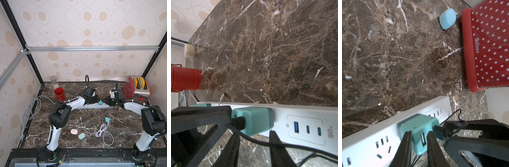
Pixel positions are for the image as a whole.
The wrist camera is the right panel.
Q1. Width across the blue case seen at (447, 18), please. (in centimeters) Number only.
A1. 5.6

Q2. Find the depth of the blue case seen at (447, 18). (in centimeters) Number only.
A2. 25.1

